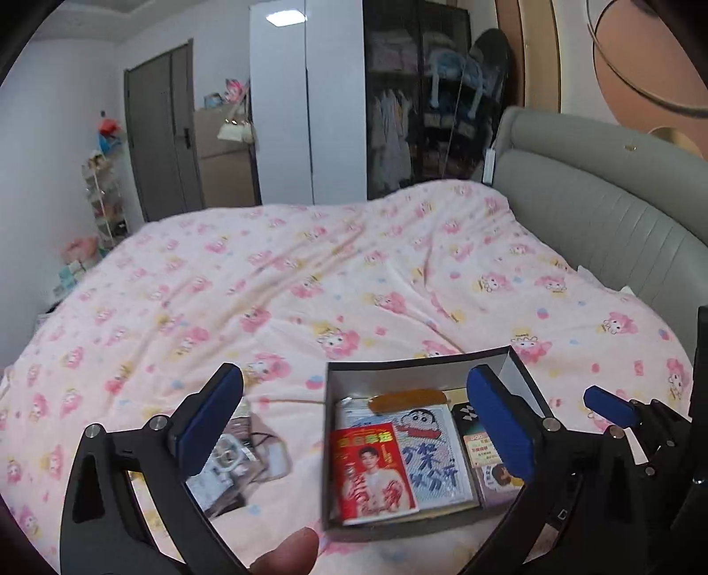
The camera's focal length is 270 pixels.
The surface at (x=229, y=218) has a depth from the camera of 97 cm.
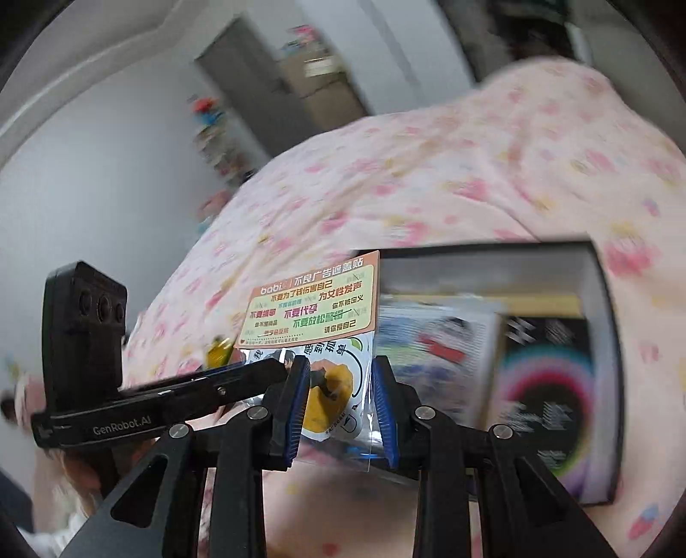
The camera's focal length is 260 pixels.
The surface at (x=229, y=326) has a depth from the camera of 51 cm.
